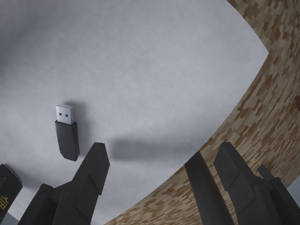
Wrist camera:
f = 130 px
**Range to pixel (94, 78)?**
7.4 cm

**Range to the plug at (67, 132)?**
7.9 cm

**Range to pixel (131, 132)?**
8.8 cm

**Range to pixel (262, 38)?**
57.4 cm

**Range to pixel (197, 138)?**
9.2 cm

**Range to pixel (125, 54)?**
6.9 cm

